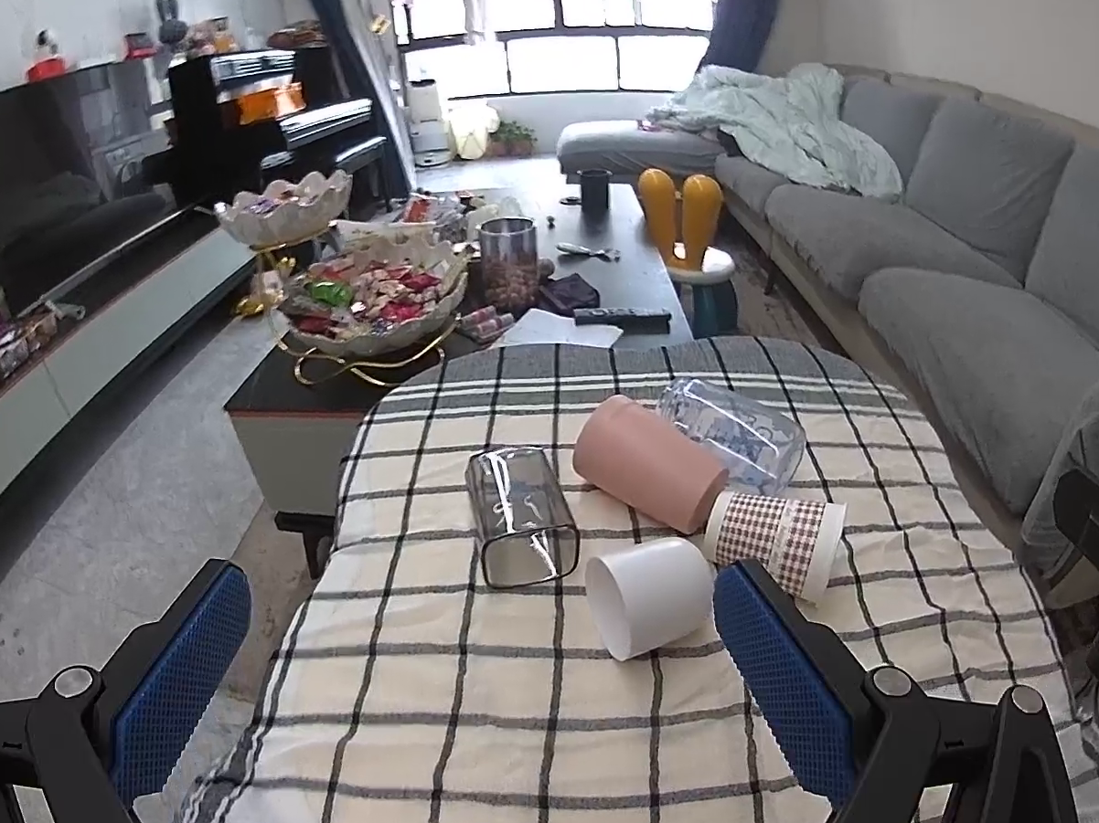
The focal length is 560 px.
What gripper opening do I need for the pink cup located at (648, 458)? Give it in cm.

7 centimeters

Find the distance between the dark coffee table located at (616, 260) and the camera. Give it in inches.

44 inches

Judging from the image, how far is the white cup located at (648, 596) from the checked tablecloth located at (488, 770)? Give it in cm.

14 centimeters

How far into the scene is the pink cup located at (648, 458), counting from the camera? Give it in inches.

16 inches

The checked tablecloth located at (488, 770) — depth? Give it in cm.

27 centimeters

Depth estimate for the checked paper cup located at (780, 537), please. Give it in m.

0.32 meters

